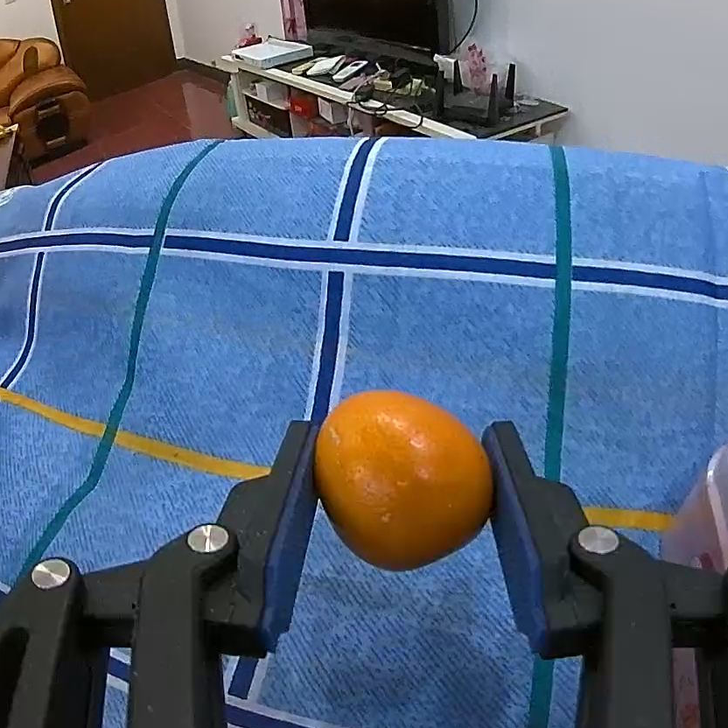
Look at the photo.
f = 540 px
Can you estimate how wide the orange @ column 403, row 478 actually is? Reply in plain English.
The orange @ column 403, row 478: about 3.4 centimetres.
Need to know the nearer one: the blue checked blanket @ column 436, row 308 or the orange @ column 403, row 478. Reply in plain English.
Going with the orange.
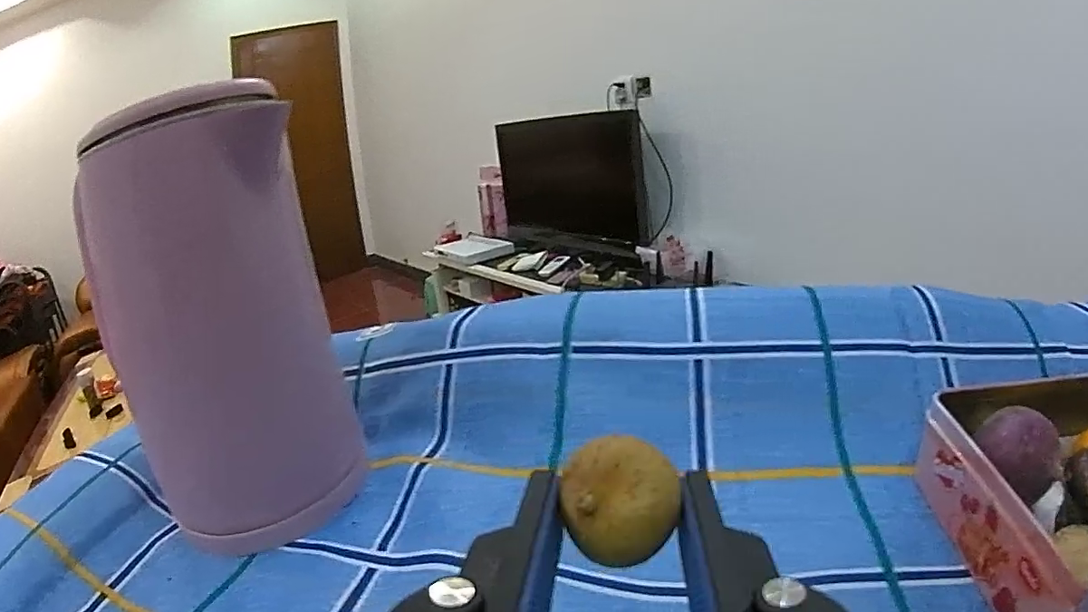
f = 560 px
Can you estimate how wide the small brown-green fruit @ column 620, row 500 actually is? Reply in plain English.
The small brown-green fruit @ column 620, row 500: about 2.4 centimetres.
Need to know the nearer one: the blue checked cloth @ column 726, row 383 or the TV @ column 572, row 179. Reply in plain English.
Going with the blue checked cloth.
